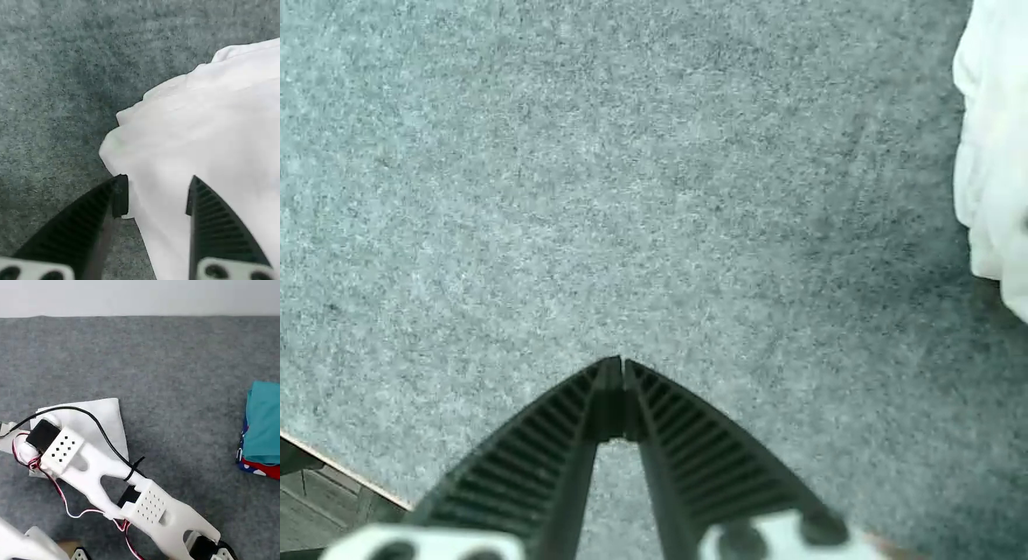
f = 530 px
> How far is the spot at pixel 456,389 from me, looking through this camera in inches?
10.4 in.
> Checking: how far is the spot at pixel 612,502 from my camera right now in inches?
9.6 in.
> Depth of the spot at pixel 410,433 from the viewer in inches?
10.6 in.
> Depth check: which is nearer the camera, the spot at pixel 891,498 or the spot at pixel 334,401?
The spot at pixel 891,498.
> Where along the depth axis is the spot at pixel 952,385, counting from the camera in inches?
8.1 in.
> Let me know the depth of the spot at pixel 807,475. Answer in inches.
8.7 in.
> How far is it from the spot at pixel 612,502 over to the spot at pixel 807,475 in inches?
3.5 in.
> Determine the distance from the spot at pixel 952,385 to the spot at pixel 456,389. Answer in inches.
8.7 in.
